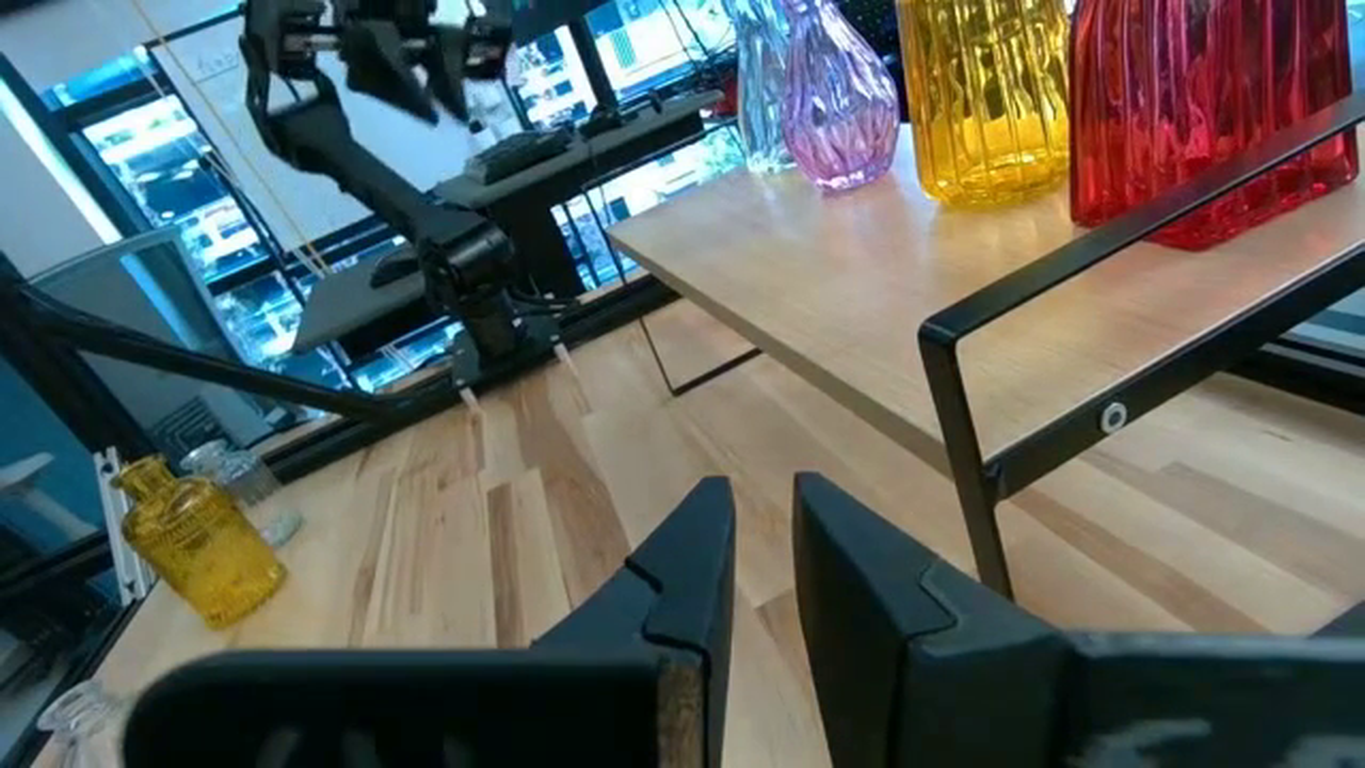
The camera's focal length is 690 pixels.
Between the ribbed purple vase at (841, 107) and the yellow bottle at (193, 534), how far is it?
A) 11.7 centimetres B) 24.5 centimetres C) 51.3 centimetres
C) 51.3 centimetres
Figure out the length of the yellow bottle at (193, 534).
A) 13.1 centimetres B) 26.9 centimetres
A) 13.1 centimetres
